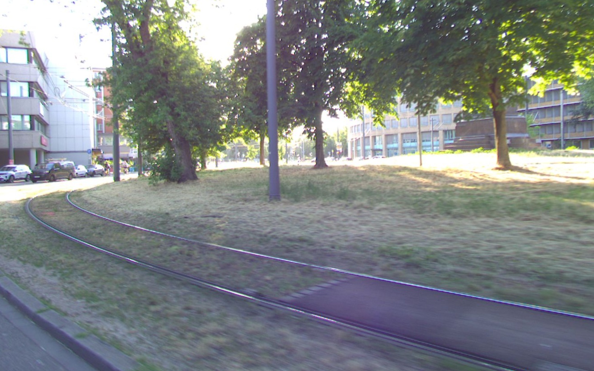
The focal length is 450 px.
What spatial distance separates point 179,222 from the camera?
35.0 ft

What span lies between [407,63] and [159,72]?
11260 millimetres

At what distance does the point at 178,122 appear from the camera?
18.5 metres

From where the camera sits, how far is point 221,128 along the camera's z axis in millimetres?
22119

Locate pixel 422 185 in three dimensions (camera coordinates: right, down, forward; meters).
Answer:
(3.97, -0.01, 14.26)

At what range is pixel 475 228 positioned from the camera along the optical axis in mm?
7234

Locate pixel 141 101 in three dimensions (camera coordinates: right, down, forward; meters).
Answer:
(-6.09, -3.18, 17.26)

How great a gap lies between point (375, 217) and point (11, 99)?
190ft

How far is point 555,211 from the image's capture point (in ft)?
25.1

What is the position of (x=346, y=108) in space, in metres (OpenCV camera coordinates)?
(2.89, -4.40, 26.23)

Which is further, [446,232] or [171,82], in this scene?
[171,82]

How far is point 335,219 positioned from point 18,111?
184 ft

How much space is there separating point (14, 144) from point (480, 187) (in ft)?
183

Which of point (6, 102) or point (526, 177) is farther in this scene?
point (6, 102)

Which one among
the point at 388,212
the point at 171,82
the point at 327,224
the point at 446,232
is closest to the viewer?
the point at 446,232

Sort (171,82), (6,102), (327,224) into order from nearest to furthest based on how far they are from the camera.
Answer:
(327,224), (171,82), (6,102)

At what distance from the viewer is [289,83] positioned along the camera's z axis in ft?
75.8

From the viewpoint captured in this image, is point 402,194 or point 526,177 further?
point 526,177

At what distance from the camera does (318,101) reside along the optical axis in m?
21.4

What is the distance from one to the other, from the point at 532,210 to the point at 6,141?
58.8m

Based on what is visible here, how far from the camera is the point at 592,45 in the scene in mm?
14115

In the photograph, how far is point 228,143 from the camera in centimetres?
4688

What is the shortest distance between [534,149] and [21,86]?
5542 cm
